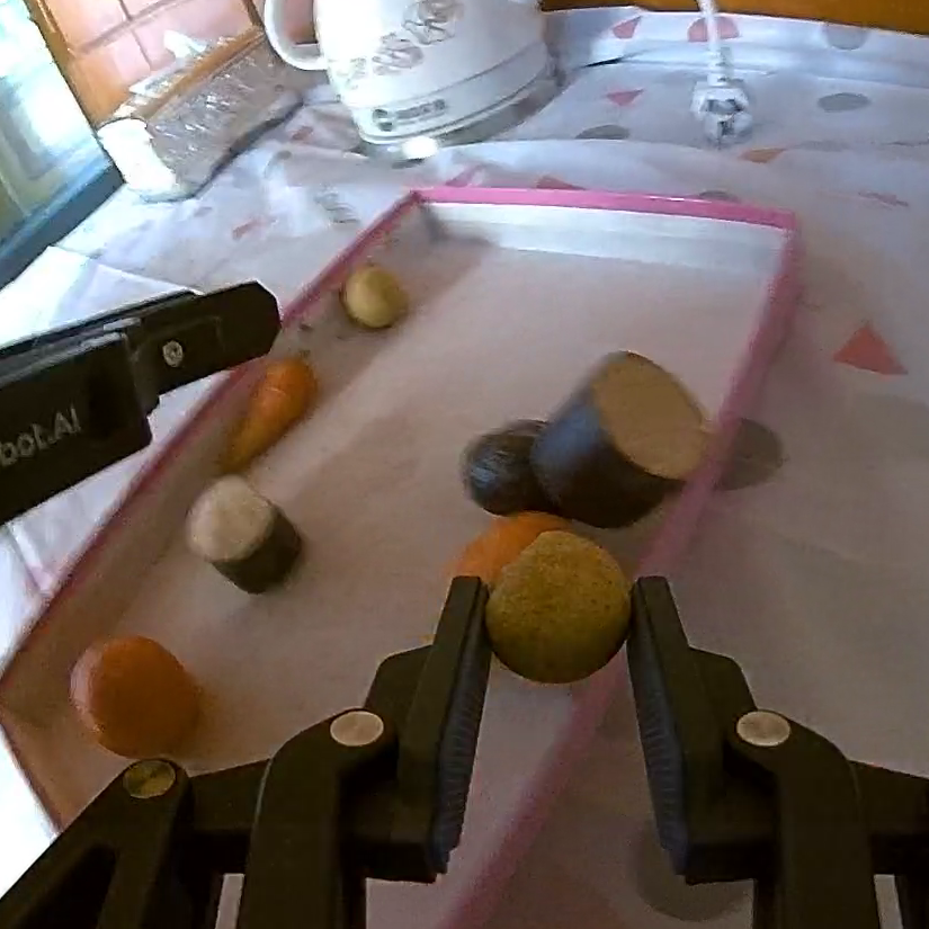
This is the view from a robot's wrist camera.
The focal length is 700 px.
If two balls were rolled at equal speed straight from the camera, one to the round yellow-green fruit at (556,618) and one to the smooth orange round fruit at (136,699), which object would be hit later, the smooth orange round fruit at (136,699) or the round yellow-green fruit at (556,618)?
the smooth orange round fruit

In a depth map where nearer surfaces are rendered brighter, which of the round yellow-green fruit at (556,618) or the smooth orange round fruit at (136,699) would appear brighter?
the round yellow-green fruit

If the robot was trying to centre the smooth orange round fruit at (136,699), did its aim overshoot to the left?
no

From the camera's view, is the claim 'the smooth orange round fruit at (136,699) is not left of the round yellow-green fruit at (556,618)' mistaken?
yes

